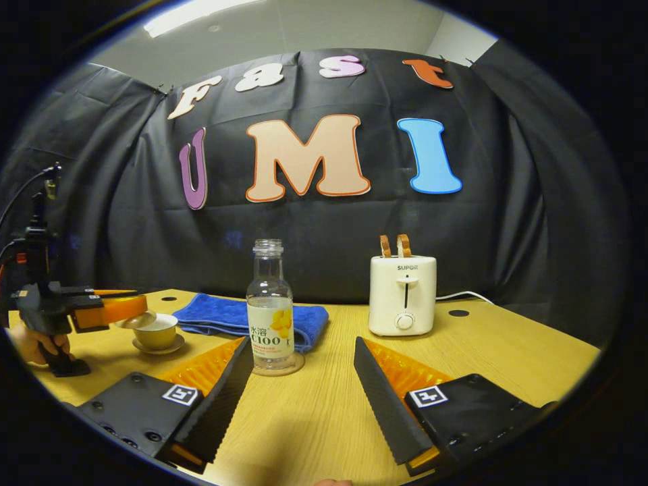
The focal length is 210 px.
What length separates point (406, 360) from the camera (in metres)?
0.097

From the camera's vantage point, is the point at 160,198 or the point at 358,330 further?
the point at 160,198

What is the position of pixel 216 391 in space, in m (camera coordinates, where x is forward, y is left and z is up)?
(0.057, 0.049, -0.077)

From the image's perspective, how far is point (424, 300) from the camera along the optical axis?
12.96 inches

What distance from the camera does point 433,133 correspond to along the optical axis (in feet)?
1.604

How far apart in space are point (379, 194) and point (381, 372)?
53.1cm

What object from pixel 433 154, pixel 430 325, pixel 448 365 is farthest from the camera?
pixel 433 154

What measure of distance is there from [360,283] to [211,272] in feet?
1.675

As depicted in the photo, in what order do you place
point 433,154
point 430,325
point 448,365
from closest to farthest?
point 448,365 → point 430,325 → point 433,154

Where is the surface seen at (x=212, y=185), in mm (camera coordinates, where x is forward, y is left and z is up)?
(605, 379, 235)

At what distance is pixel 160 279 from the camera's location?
0.635m

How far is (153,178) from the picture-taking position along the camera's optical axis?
0.543 metres

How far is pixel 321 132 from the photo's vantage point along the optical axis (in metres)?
0.542

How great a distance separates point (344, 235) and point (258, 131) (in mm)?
491

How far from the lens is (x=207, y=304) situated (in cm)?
46.3

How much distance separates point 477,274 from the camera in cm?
51.4

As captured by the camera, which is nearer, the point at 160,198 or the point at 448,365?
the point at 448,365

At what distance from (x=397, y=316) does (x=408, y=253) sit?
6.18 inches

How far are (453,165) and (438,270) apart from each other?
386 mm

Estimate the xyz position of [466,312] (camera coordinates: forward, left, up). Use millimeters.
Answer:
(427, -410, -206)

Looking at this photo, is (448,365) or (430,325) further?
(430,325)

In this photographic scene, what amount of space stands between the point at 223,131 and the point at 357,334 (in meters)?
0.844

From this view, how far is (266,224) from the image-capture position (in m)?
0.599
